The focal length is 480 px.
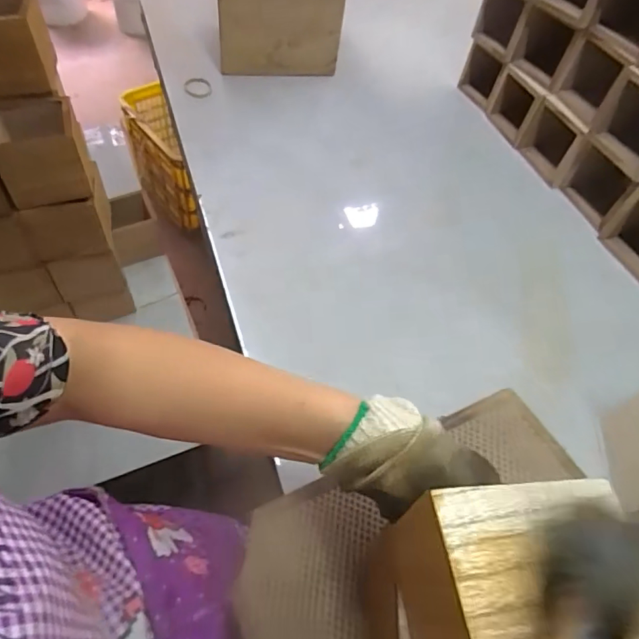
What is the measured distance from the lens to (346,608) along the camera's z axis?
0.382 m

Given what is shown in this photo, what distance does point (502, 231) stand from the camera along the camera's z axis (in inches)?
25.19

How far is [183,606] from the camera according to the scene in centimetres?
41.6

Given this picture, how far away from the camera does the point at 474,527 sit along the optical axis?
0.242m

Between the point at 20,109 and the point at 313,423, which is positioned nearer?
the point at 313,423

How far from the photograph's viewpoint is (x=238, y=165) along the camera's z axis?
671mm

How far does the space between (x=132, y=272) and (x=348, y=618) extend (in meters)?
0.634

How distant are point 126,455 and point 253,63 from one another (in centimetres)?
66.0

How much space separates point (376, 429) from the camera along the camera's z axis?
1.019 ft

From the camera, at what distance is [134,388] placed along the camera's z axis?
13.25 inches

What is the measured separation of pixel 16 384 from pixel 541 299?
52.8cm

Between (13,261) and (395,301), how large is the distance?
0.486 meters

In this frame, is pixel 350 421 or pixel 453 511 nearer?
pixel 453 511

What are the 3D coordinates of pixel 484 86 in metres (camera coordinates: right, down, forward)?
(0.268, -0.385, 0.787)

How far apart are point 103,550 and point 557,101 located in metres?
0.753

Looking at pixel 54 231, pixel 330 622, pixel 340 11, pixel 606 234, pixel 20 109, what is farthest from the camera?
pixel 340 11

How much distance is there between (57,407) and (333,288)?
297 millimetres

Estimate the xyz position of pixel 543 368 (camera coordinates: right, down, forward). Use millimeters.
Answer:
(219, 44, 524)

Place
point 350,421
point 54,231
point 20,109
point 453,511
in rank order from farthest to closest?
point 54,231 > point 20,109 > point 350,421 > point 453,511

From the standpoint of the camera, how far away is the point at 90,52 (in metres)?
2.138

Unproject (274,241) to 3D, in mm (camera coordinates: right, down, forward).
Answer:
(-56, -96, 574)

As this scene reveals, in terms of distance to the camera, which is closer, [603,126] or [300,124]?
[603,126]

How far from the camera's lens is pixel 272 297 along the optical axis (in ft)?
1.724
